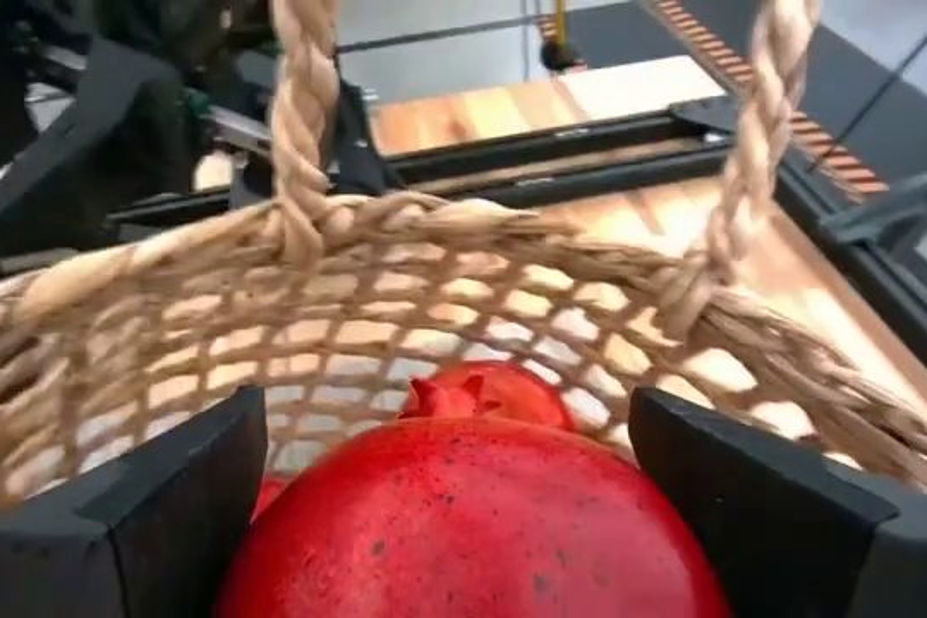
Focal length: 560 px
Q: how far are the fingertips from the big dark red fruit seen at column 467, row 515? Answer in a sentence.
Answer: From the end effector fingertips to the big dark red fruit seen at column 467, row 515 it is 4.0 cm.
